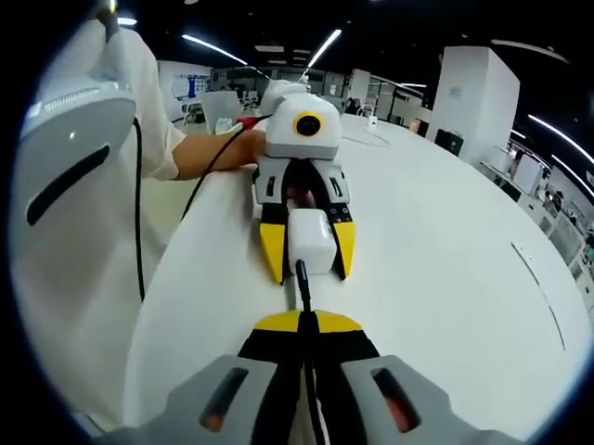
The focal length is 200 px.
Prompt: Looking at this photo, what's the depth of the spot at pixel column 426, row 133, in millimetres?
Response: Depth: 2720 millimetres.

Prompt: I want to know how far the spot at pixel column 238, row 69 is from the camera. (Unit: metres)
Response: I'd say 4.481 metres.

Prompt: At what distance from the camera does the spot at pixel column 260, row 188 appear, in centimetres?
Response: The spot at pixel column 260, row 188 sits about 17.9 centimetres away.

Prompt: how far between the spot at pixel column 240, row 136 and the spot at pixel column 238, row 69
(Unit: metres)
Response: 6.738 metres

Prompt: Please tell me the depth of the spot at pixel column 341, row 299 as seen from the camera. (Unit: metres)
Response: It's roughly 0.148 metres from the lens.

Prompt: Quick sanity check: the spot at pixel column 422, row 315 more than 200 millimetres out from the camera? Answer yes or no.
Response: No

